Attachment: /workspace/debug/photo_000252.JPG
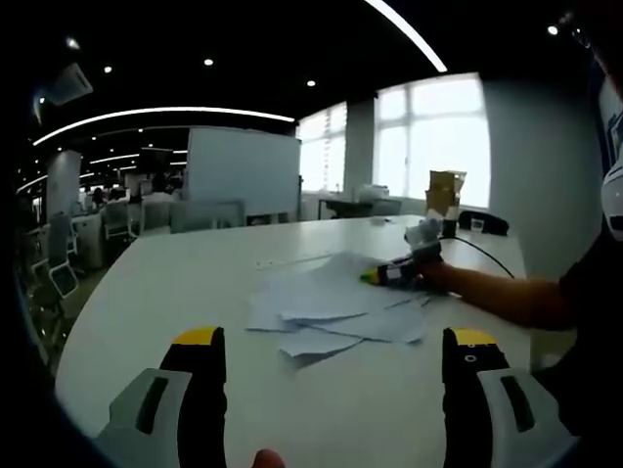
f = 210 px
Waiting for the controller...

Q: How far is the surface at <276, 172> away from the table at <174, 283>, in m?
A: 1.24 metres
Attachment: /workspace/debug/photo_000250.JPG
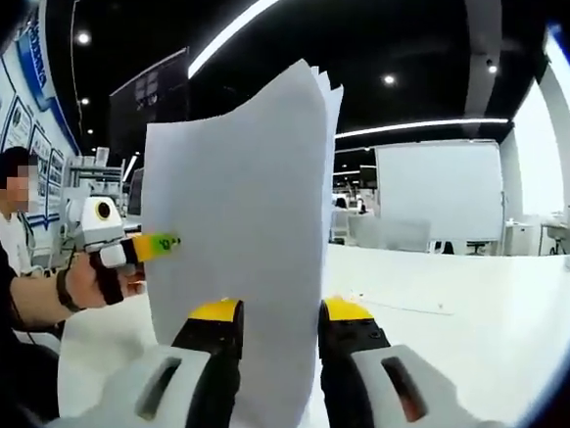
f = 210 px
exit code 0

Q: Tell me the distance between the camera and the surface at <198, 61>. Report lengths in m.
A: 1.65 metres
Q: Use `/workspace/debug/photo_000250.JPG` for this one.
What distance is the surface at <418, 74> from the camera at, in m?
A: 2.01 metres
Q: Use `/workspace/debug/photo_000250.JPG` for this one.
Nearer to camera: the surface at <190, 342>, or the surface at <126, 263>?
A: the surface at <190, 342>
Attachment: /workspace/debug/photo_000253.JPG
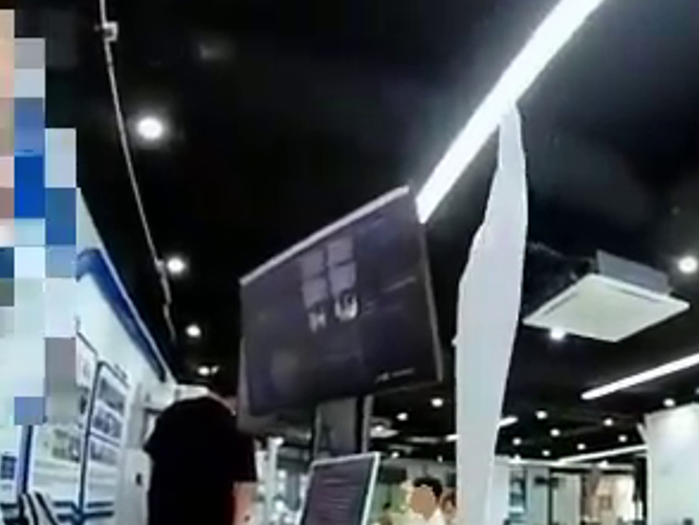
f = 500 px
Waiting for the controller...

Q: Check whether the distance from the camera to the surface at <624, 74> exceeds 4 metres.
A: no
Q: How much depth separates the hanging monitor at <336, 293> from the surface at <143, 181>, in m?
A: 2.25 metres
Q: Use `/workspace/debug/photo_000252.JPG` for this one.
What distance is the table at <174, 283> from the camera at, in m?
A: 0.38 metres
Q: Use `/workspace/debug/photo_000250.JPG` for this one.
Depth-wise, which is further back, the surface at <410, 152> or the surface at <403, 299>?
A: the surface at <410, 152>
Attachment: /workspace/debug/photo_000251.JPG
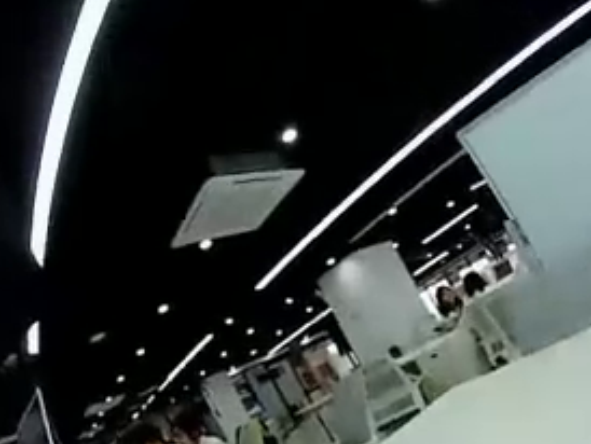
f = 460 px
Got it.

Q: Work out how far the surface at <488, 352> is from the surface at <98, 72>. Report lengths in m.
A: 3.54 metres
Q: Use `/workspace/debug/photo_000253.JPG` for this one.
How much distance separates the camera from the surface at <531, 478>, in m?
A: 4.05 metres
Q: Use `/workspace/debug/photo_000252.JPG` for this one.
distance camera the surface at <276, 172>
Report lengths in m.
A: 1.48 metres
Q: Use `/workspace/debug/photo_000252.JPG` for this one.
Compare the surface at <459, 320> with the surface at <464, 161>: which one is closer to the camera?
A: the surface at <459, 320>
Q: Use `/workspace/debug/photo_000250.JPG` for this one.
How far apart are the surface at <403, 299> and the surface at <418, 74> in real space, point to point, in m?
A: 3.21 metres
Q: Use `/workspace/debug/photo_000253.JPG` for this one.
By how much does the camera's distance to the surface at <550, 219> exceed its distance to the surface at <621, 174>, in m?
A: 0.50 metres
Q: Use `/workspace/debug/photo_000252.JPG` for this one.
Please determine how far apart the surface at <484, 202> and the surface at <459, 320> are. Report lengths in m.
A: 2.16 metres
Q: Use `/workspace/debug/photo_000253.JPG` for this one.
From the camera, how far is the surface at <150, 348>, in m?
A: 4.83 metres
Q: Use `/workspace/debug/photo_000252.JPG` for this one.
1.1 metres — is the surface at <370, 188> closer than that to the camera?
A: no
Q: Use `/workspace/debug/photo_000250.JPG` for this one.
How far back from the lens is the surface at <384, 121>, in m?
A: 3.60 metres
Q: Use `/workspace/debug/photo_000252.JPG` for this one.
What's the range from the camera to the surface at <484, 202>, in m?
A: 1.62 metres
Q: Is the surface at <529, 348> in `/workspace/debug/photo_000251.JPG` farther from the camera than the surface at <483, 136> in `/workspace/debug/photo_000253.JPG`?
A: no
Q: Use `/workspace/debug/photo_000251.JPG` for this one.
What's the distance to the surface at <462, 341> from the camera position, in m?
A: 3.42 metres
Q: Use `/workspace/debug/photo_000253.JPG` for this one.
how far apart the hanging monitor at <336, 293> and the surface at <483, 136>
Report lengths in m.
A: 1.40 metres
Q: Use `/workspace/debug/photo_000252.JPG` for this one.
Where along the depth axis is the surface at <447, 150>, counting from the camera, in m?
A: 1.91 metres
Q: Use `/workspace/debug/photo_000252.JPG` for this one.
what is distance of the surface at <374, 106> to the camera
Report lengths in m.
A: 2.68 metres
